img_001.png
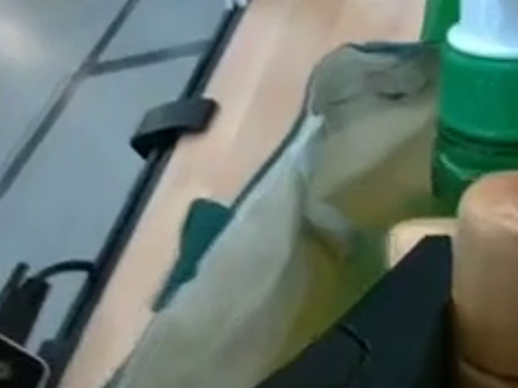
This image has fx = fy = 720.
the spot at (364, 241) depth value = 0.14 metres
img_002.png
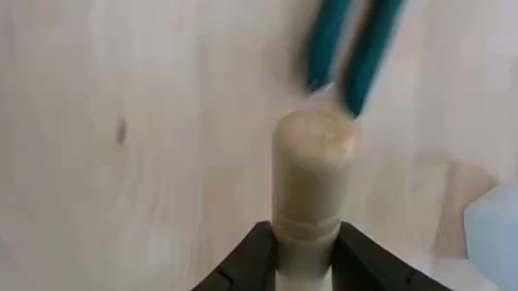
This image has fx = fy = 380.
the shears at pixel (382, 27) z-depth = 0.20 metres
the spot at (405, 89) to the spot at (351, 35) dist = 0.06 metres
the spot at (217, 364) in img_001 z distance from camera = 0.14 metres
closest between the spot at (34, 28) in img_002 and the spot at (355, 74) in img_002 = The spot at (34, 28) in img_002
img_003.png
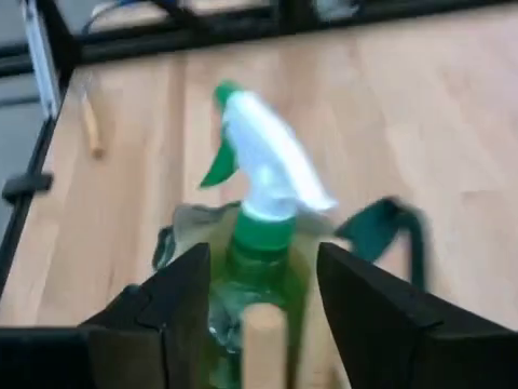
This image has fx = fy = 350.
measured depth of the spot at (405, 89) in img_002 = 0.25 metres
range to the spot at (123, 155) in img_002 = 0.17 metres
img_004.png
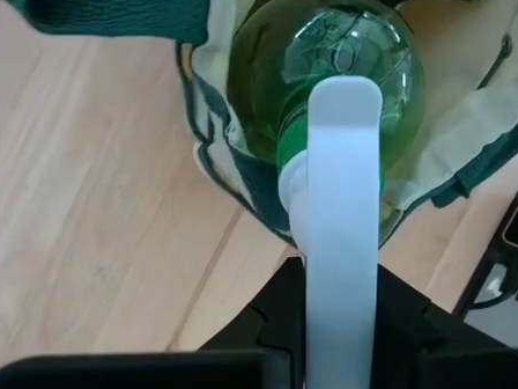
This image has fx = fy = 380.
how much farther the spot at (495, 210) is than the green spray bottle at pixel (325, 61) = 0.20 metres
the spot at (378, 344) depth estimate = 0.07 metres
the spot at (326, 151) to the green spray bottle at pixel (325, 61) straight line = 0.06 metres
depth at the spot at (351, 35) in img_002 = 0.21 metres
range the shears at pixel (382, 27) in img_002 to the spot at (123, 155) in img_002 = 0.15 metres
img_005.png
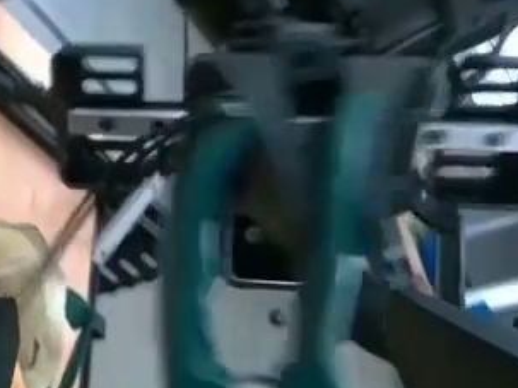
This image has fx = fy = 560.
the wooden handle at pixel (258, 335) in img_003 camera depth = 0.16 metres
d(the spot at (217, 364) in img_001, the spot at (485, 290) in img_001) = 0.07 metres
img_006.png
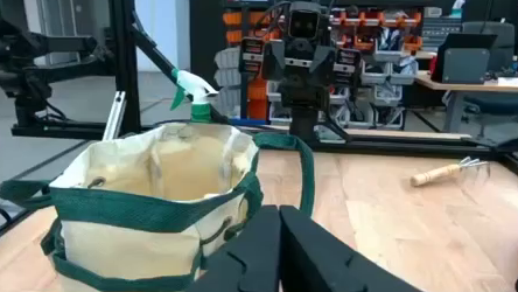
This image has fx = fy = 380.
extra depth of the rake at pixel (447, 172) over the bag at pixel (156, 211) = 0.42 metres
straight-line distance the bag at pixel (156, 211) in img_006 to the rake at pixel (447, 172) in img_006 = 0.57 metres
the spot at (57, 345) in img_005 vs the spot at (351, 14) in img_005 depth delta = 0.13 metres
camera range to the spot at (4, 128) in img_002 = 0.14 metres
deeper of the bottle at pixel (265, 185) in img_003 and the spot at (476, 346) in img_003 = The bottle at pixel (265, 185) in img_003
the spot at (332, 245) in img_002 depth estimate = 0.09 metres
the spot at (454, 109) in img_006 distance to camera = 2.69 metres
